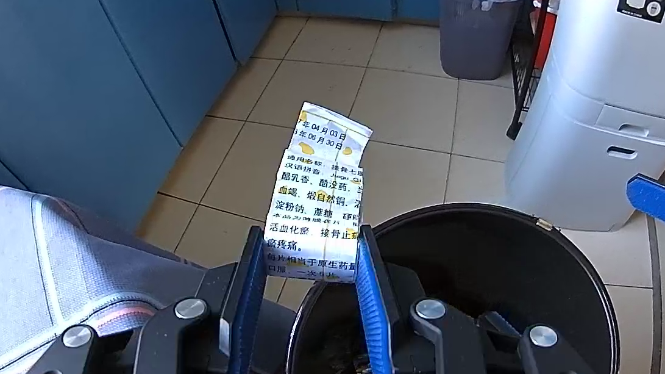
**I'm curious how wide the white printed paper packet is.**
About 1.1 inches.

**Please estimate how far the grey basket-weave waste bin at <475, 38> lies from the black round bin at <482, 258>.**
About 33.6 inches.

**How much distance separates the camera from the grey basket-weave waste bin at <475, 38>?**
About 37.8 inches.

